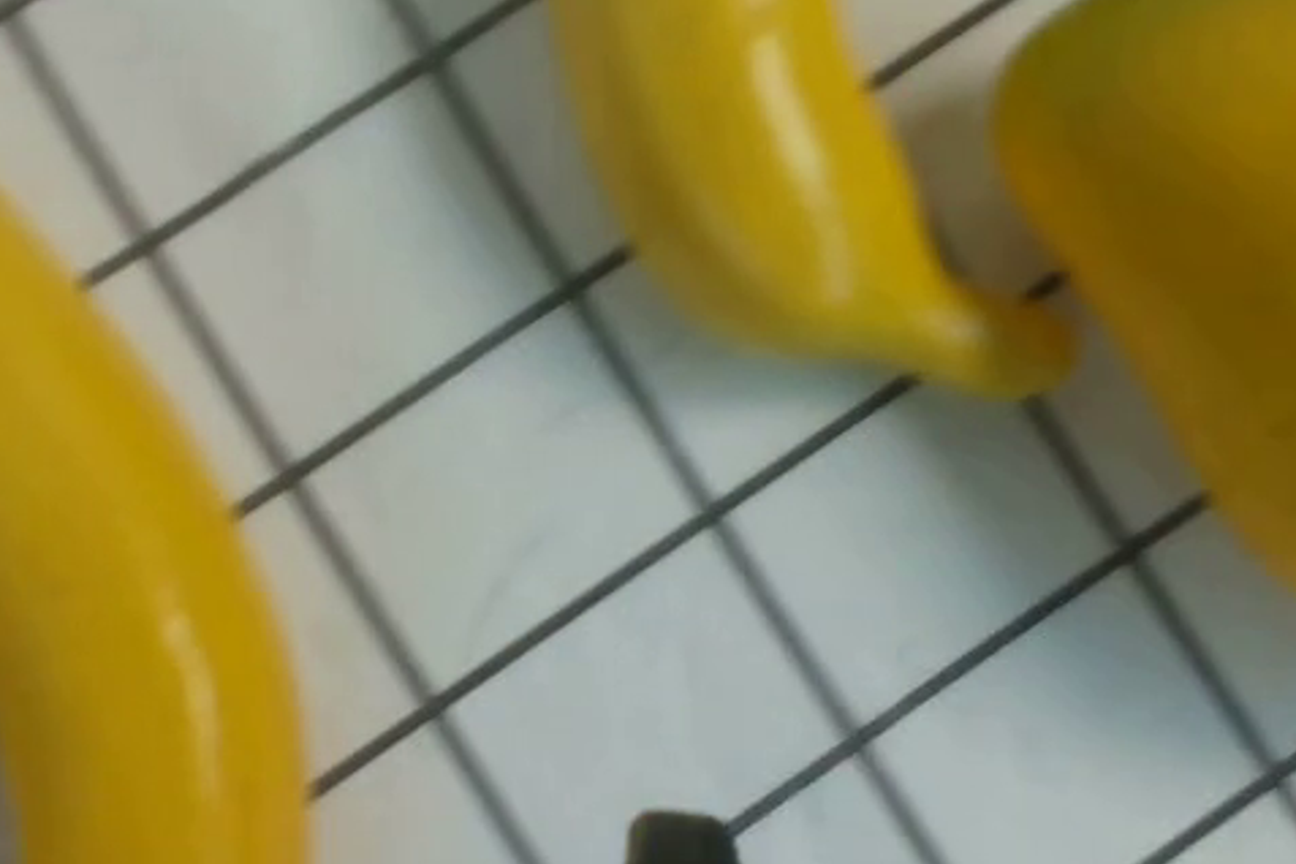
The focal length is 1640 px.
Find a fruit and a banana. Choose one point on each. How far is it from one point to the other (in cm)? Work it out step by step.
Fruit: pixel (745, 156), depth ≈ 20.8 cm
Banana: pixel (44, 495), depth ≈ 20.3 cm
Difference across the image ≈ 9.7 cm
Depth difference = 20.8 − 20.3 = 0.5 cm
Distance = √(difference across the image² + depth difference²) = √(9.7² + 0.5²) = 9.7 cm
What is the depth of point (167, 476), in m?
0.214
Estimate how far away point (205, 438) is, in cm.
23.9
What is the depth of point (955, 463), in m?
0.243
